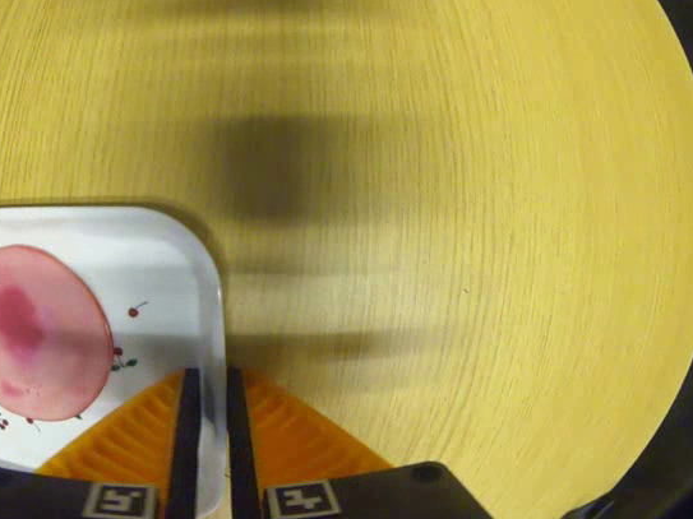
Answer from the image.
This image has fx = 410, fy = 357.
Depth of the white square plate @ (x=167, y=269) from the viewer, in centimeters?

14.2cm

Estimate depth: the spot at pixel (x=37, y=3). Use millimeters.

125mm

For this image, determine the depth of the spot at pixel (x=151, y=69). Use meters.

0.139m

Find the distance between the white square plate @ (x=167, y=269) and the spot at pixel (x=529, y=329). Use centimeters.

16.0cm

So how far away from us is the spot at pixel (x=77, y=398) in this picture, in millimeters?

135mm

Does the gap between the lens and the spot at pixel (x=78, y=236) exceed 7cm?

yes

